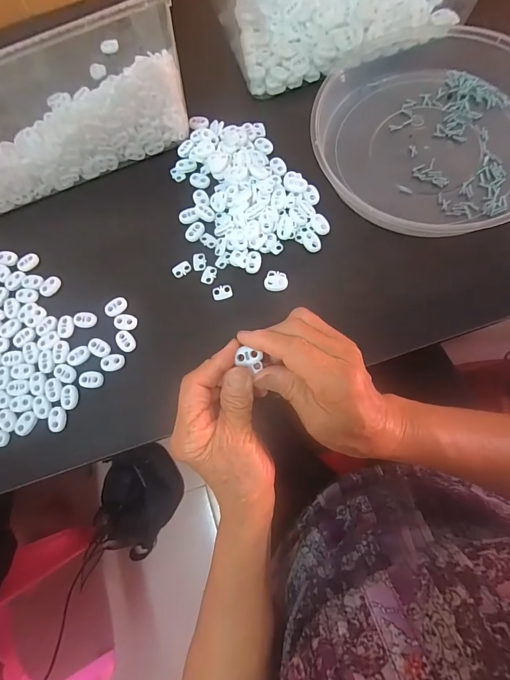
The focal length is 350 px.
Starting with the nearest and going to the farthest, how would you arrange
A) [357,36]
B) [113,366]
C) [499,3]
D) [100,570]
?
1. [113,366]
2. [357,36]
3. [499,3]
4. [100,570]

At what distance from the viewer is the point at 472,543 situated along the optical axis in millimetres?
247

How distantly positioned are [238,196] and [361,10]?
24.7 centimetres

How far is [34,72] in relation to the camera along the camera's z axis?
39.7cm

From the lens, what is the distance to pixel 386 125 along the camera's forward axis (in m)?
0.369

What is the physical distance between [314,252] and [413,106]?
0.203 meters

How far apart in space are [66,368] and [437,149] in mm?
430

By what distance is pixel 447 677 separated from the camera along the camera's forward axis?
0.184 m

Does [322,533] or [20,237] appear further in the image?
[20,237]

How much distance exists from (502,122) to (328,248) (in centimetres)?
22.9

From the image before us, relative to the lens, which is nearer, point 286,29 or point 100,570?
point 286,29

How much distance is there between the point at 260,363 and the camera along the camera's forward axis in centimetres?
25.5

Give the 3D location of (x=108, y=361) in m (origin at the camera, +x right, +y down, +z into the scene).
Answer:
(-0.137, 0.020, 0.323)

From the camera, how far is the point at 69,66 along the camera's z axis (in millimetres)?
419

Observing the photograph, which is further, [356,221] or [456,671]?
[356,221]

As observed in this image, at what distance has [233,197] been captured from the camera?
0.354 metres

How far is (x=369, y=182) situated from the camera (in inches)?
14.26

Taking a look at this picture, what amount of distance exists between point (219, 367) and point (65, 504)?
1013 millimetres

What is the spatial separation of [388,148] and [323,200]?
9.5cm

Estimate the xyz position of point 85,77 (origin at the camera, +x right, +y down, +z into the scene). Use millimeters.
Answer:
(-215, -332, 439)

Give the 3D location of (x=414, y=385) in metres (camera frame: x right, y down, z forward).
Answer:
(0.212, 0.060, 0.461)

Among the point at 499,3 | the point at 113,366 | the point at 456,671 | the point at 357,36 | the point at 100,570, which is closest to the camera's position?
the point at 456,671

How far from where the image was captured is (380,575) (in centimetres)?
25.3
